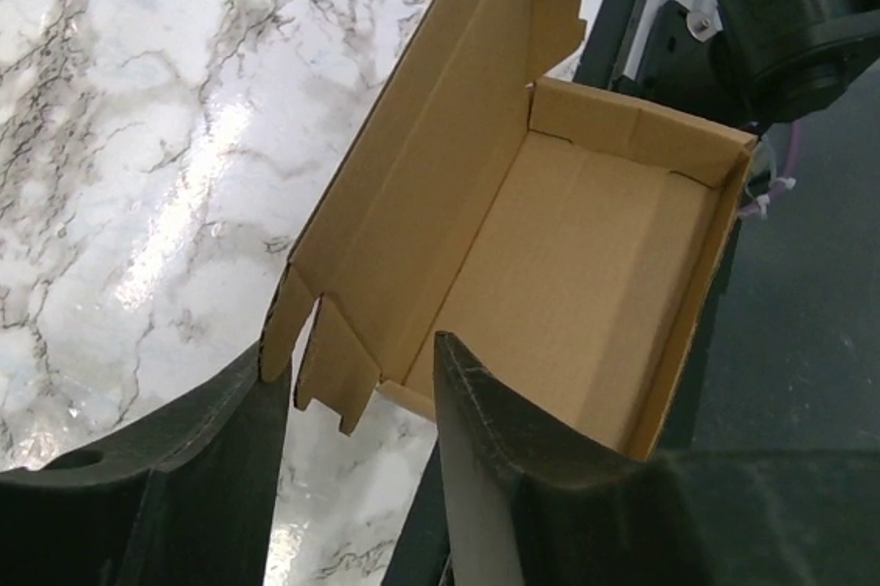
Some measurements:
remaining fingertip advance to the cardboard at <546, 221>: 8 cm.
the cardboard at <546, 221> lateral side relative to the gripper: Right.
